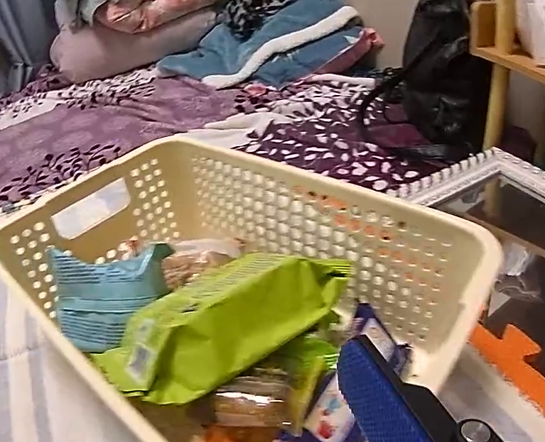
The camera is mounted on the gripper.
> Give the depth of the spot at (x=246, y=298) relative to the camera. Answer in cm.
22.5 cm
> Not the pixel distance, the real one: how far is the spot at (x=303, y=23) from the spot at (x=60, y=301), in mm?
1033 mm
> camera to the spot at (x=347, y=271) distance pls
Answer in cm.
26.0 cm
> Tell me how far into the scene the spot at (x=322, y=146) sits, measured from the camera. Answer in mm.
770 mm
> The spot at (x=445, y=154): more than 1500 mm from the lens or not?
no
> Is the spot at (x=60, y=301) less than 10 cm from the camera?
no
